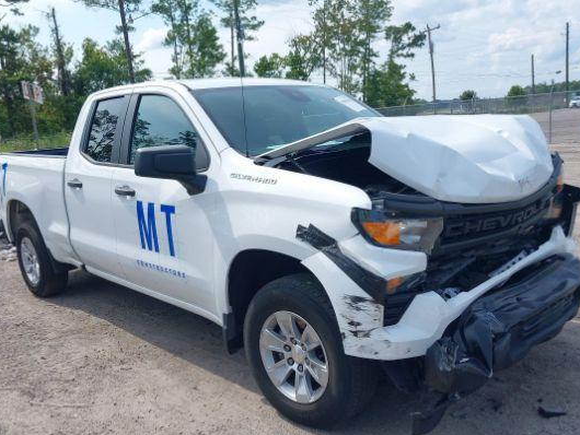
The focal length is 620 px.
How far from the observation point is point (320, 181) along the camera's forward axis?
3227 millimetres

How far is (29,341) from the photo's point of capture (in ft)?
17.2

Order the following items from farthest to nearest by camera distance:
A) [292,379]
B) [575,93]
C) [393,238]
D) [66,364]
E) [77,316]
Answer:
[575,93] → [77,316] → [66,364] → [292,379] → [393,238]

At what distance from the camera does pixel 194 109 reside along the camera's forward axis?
13.7ft

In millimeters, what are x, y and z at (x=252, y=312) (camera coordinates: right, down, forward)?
(-218, 547, 3594)

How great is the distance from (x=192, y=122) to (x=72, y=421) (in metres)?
2.03

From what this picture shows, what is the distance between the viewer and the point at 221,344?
191 inches

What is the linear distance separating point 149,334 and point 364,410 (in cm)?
236

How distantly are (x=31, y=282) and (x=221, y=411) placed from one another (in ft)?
11.8

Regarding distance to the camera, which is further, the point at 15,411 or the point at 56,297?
the point at 56,297

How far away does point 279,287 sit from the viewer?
3.39 m

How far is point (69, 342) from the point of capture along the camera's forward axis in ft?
17.0

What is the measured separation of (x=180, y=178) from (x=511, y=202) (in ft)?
6.32

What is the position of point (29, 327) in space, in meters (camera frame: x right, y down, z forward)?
(-2.36, 0.99, 5.62)

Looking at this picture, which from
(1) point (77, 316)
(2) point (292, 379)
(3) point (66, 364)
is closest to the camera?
(2) point (292, 379)

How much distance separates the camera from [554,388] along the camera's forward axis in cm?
372

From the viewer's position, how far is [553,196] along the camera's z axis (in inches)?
153

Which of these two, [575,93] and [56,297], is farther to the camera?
[575,93]

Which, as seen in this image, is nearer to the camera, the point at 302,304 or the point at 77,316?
the point at 302,304

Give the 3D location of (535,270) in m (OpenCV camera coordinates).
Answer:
(1.44, 0.31, 3.64)

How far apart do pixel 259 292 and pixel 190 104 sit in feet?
4.78

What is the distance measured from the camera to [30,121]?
4148 cm

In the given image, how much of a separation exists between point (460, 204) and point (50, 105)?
44.4 metres
